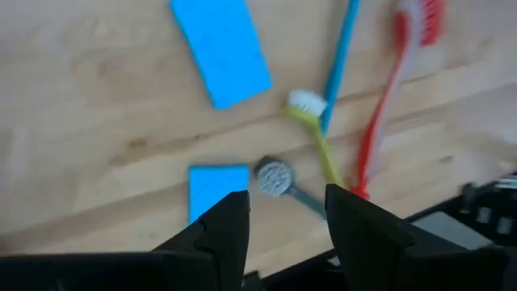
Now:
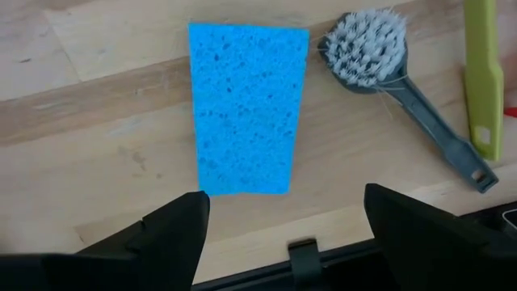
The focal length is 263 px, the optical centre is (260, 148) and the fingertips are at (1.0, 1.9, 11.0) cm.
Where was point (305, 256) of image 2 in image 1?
[254, 282]
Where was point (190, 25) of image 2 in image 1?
[190, 168]
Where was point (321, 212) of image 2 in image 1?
[262, 253]
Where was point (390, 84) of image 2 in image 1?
[287, 191]
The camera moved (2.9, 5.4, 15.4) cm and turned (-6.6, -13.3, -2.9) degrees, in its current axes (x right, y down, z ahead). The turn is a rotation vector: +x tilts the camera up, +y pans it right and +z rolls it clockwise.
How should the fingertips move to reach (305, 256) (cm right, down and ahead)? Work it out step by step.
Same point in image 1: (254, 282)
Lens distortion: small
With the camera's turn undone = (254, 282) rotated by (6.6, 13.3, 2.9) degrees = (309, 249)
Disparity in y = 249 − 256 = -7 px, too small to triangulate
Estimated depth ≈ 22.9 cm
Right of the camera = (x − centre x) × depth ÷ focal length = (305 − 260) × 22.9 ÷ 263 = 3.9 cm
Down from the camera = (y − centre y) × depth ÷ focal length = (256 − 148) × 22.9 ÷ 263 = 9.4 cm
Offset = (right, down, depth) − fingertips = (3.9, 9.4, 22.9) − (1.0, 1.9, 11.0) = (2.9, 7.5, 11.9) cm
If I closed now, would that point be between the fingertips? no
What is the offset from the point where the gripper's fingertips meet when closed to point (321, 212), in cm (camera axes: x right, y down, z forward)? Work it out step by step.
Same point in image 1: (262, 253)
Lens distortion: small, but the parallax is too slight for a reliable depth
Estimated depth ≈ 21.7 cm
Right of the camera = (x − centre x) × depth ÷ focal length = (321 − 260) × 21.7 ÷ 263 = 5.0 cm
Down from the camera = (y − centre y) × depth ÷ focal length = (212 − 148) × 21.7 ÷ 263 = 5.3 cm
Offset = (right, down, depth) − fingertips = (5.0, 5.3, 21.7) − (1.0, 1.9, 11.0) = (4.0, 3.4, 10.7) cm
If I closed now, would that point be between the fingertips? no
